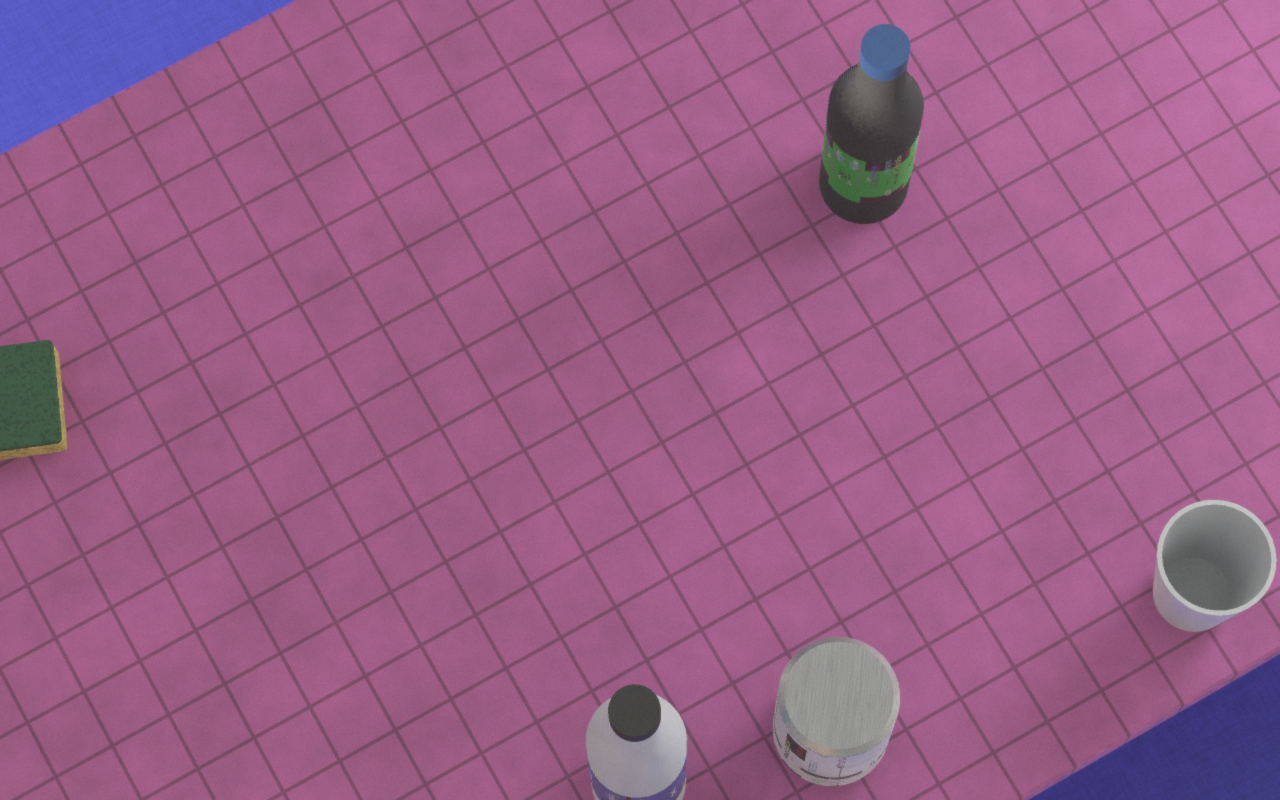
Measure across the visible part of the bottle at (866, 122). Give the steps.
Physical size: about 5.8 cm
Edge pixels: (827, 115), (919, 132)
Size in the image = sqrt((919 - 827)^2 + (132 - 115)^2) = 94 px
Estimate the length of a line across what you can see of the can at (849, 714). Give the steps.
Physical size: about 7.3 cm
Edge pixels: (776, 699), (894, 723)
Size in the image = sqrt((894 - 776)^2 + (723 - 699)^2) = 120 px
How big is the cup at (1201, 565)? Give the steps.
Physical size: about 8.1 cm
Edge pixels: (1153, 592), (1267, 530)
Size in the image = sqrt((1267 - 1153)^2 + (592 - 530)^2) = 130 px
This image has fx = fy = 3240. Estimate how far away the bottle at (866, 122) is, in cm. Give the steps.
Depth = focal length * physical size / size in the image = 3240 * 5.8 / 94 = 199.9 cm
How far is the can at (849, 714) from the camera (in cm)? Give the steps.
Depth = focal length * physical size / size in the image = 3240 * 7.3 / 120 = 197.1 cm
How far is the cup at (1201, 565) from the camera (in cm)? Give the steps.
Depth = focal length * physical size / size in the image = 3240 * 8.1 / 130 = 201.9 cm
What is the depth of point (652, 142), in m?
2.175
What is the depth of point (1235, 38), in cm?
219.3
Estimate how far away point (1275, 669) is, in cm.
277.8
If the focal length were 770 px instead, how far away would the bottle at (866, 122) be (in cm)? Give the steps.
Depth = focal length * physical size / size in the image = 770 * 5.8 / 94 = 47.5 cm
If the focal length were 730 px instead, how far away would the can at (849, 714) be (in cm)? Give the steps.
Depth = focal length * physical size / size in the image = 730 * 7.3 / 120 = 44.4 cm
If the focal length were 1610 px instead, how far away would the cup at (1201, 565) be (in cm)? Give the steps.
Depth = focal length * physical size / size in the image = 1610 * 8.1 / 130 = 100.3 cm
